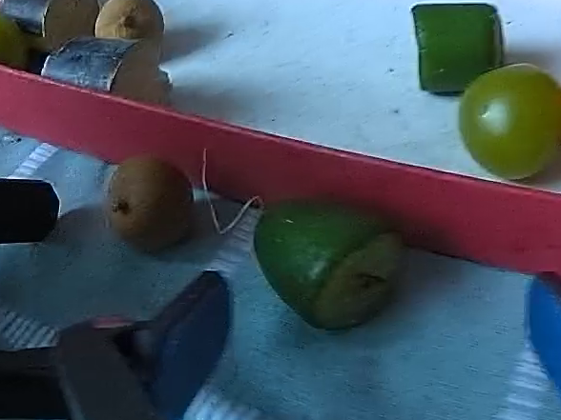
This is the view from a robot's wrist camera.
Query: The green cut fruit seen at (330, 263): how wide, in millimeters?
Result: That'd be about 36 mm.
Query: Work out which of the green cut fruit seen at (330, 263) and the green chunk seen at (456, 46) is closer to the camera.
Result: Looks like the green cut fruit.
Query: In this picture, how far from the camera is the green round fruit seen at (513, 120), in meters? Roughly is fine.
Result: I'd say 0.21 m.
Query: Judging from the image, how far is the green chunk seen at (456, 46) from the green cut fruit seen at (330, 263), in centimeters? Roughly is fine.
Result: approx 11 cm
